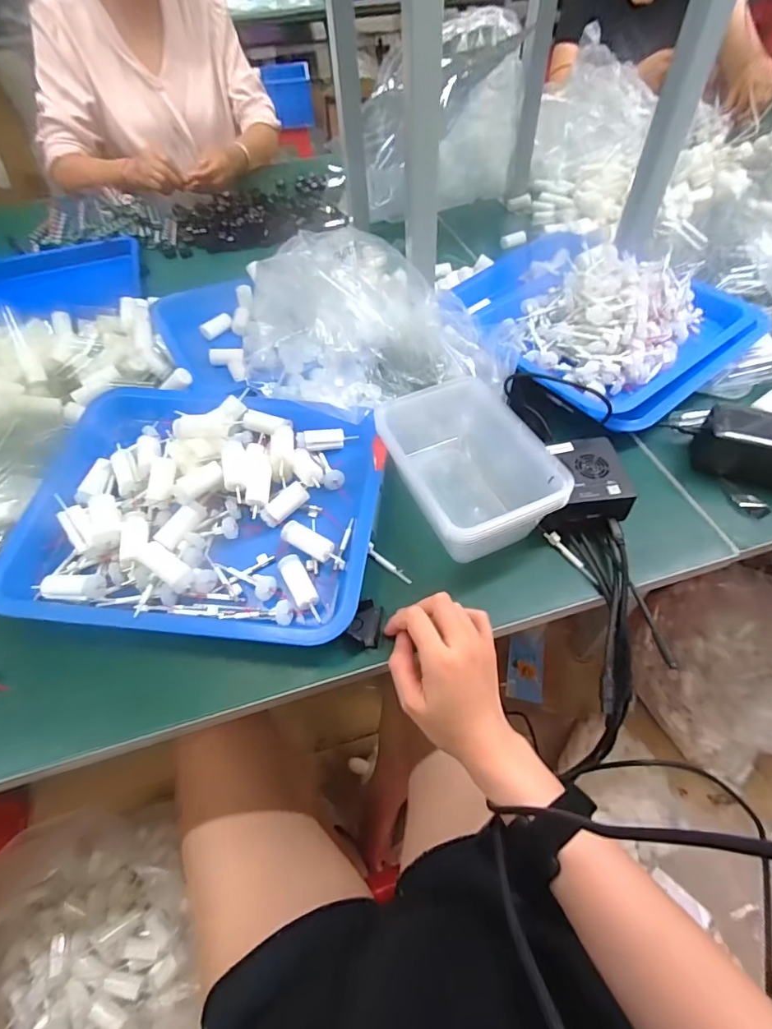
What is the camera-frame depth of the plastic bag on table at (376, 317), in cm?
51.9
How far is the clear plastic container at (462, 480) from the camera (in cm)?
43.5
